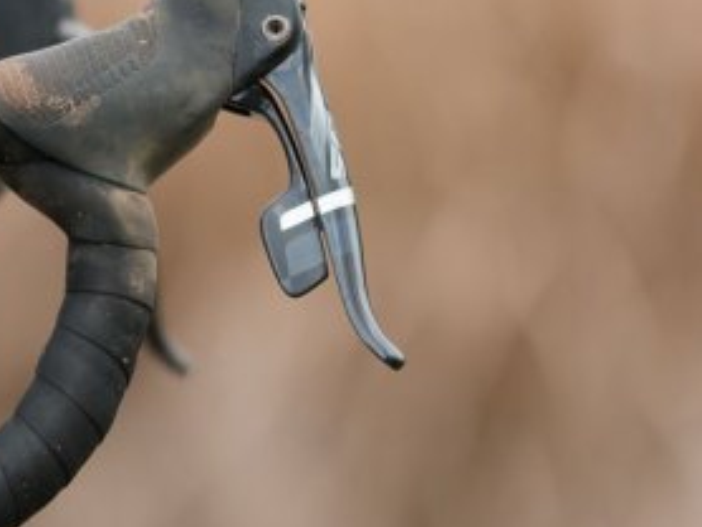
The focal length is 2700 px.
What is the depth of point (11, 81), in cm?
85.6
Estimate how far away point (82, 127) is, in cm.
85.1
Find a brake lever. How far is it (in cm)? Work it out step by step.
Position in the image: (311, 187)
Endpoints: (268, 18), (387, 364)
Size in pixels = √((387 - 268)² + (364 - 18)²) = 366 px
True size ≈ 11.7 cm
Distance from the camera = focal length × true size / size in pixels = 2700 × 11.7 / 366 = 86.3 cm
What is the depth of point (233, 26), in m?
0.859
